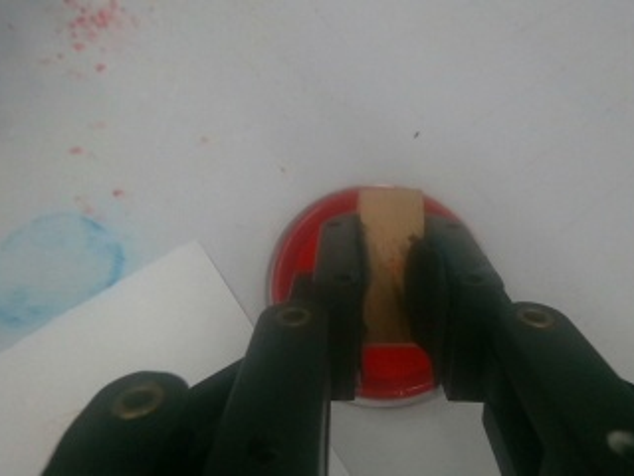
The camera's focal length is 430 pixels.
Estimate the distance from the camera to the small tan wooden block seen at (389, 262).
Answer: Somewhere near 9.8cm.
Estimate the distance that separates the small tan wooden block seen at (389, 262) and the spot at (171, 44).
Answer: My estimate is 17.4cm.
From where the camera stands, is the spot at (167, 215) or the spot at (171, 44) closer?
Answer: The spot at (167, 215), by the look of it.
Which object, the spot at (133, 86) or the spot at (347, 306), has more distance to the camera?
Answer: The spot at (133, 86).
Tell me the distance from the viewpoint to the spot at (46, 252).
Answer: Roughly 17.3cm from the viewpoint.
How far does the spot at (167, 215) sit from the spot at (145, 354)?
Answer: About 5.4cm.
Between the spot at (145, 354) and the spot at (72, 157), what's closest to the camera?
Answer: I'd say the spot at (145, 354).
